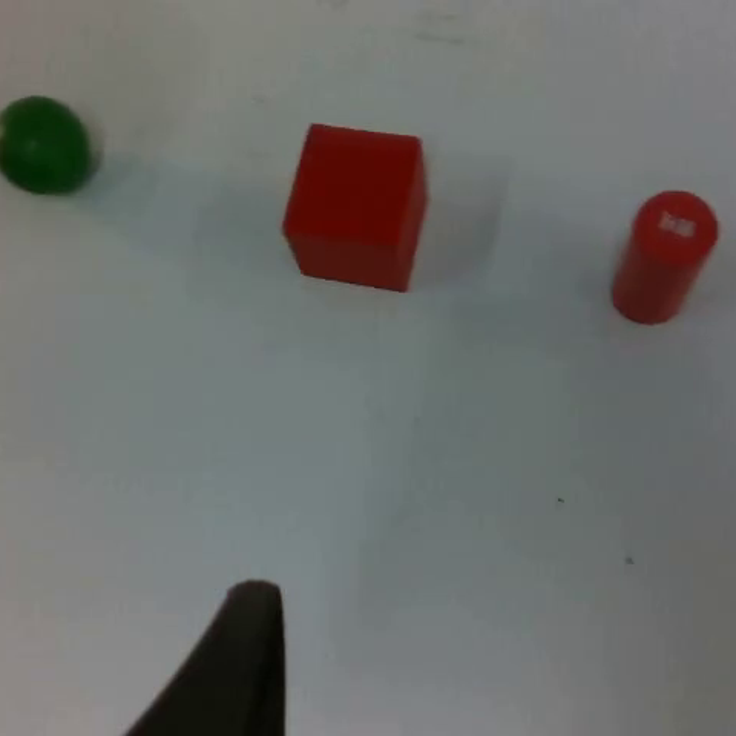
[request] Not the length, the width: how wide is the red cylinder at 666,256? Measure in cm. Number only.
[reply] 2.9
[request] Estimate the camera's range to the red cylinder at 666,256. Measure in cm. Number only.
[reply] 33.7
